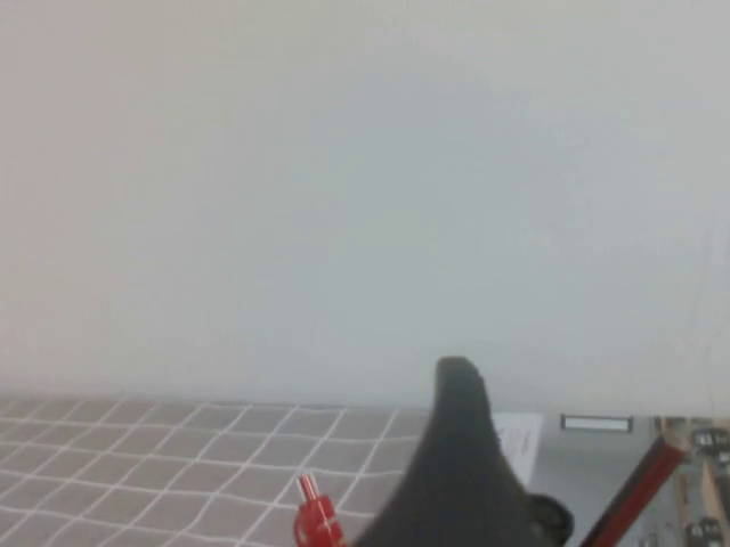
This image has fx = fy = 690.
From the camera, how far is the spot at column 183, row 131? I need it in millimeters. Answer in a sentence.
I'd estimate 543 mm.
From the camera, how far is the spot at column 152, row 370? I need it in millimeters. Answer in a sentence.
I'd estimate 652 mm.
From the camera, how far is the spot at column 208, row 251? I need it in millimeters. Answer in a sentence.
I'd estimate 576 mm.
